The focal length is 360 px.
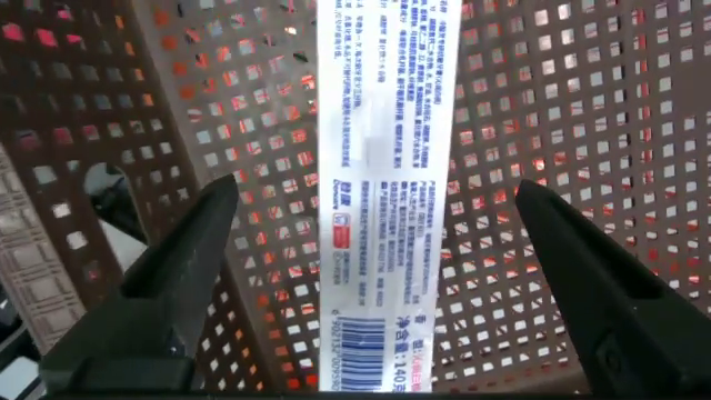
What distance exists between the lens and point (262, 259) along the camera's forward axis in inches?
7.44

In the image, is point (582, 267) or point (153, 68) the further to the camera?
point (153, 68)

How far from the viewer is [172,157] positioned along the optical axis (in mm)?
167

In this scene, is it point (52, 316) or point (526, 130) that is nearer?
point (52, 316)

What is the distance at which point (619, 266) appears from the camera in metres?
0.084

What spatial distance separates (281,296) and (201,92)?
110 mm

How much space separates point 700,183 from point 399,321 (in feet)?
0.593

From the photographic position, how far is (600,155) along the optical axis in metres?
0.180

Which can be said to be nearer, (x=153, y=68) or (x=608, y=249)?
(x=608, y=249)

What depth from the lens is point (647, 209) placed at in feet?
0.618

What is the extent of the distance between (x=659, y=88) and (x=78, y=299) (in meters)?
0.255

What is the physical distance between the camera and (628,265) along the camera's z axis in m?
0.082

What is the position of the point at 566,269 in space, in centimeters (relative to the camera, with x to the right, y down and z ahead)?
(5.5, 1.8, 9.4)

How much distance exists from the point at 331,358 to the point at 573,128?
0.508ft

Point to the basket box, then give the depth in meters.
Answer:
(506, 133), 0.176 meters

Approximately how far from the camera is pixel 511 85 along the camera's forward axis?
0.560ft

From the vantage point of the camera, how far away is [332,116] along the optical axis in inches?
4.36

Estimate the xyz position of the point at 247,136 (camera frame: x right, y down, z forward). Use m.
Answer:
(-0.051, -0.030, 0.174)
